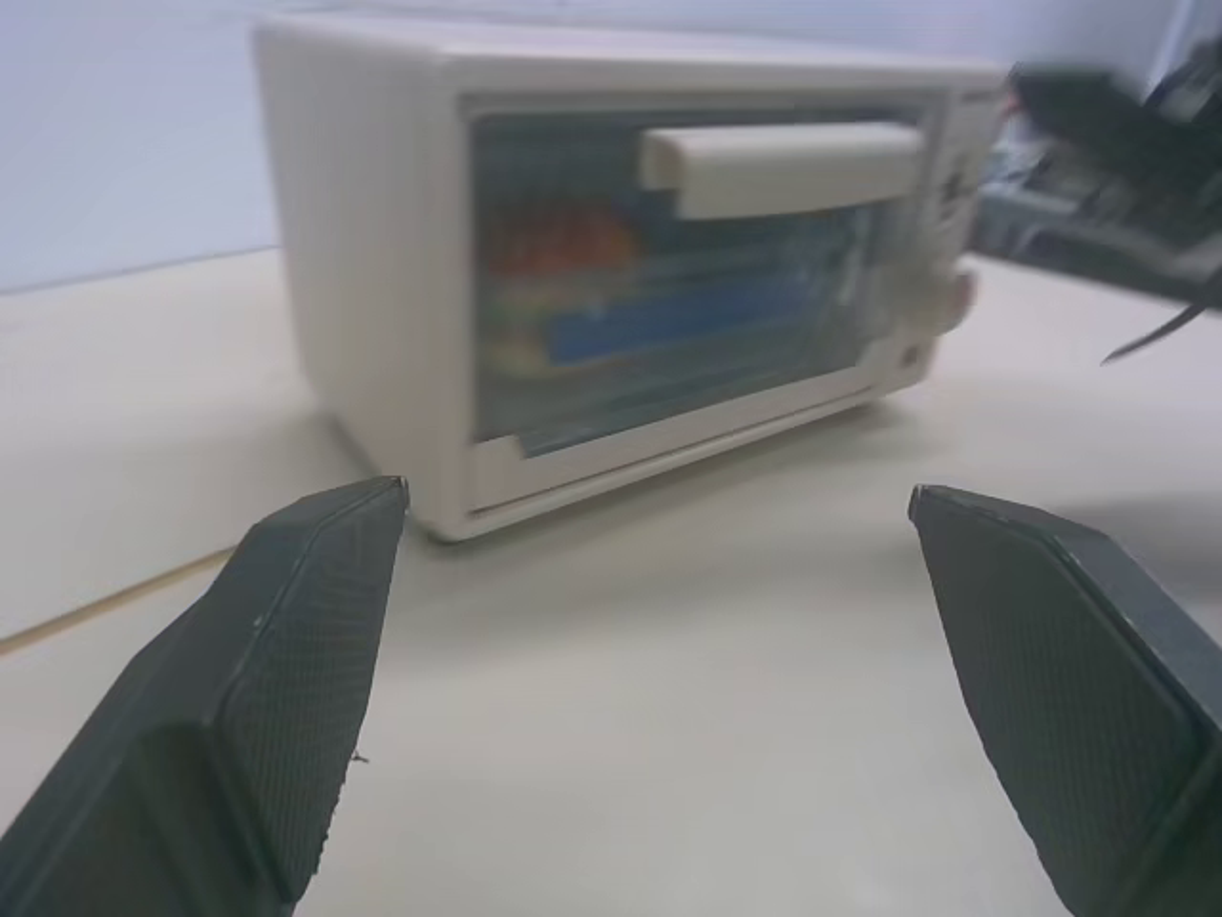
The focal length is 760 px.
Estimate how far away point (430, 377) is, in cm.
24.3
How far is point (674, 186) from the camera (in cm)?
24.7
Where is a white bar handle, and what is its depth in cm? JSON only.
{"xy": [802, 167], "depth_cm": 26.3}
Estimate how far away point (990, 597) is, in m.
0.084
